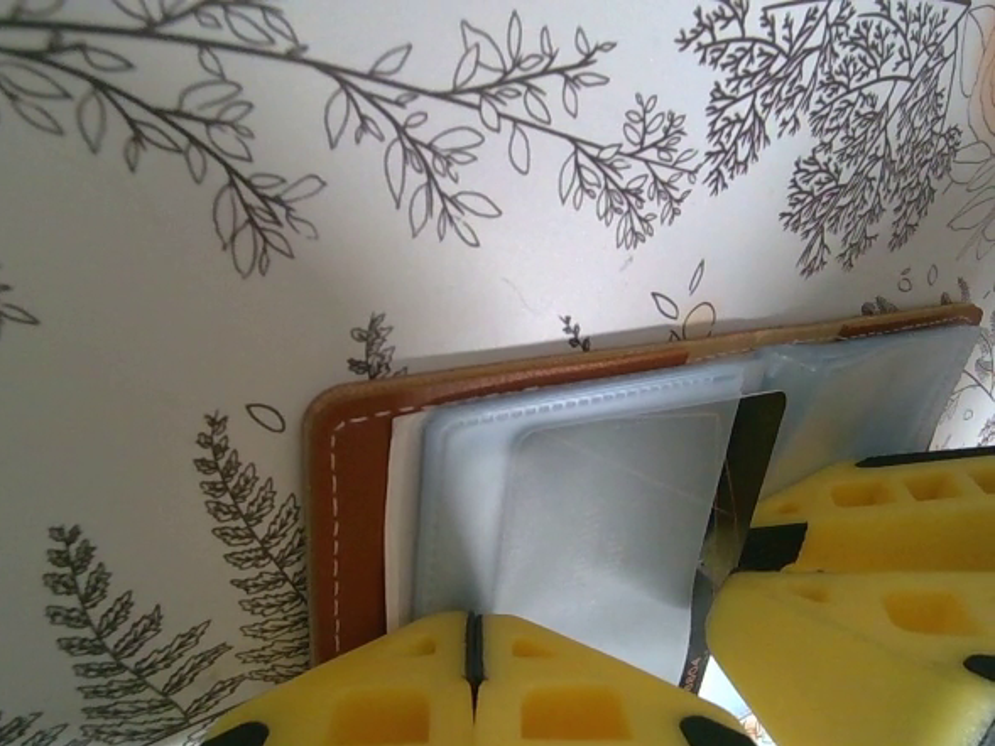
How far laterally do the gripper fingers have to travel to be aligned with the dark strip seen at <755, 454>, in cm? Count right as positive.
4.9
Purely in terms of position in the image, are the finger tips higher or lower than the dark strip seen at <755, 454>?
lower
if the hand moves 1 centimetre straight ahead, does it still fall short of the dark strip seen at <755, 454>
yes
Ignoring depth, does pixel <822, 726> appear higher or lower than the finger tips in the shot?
lower
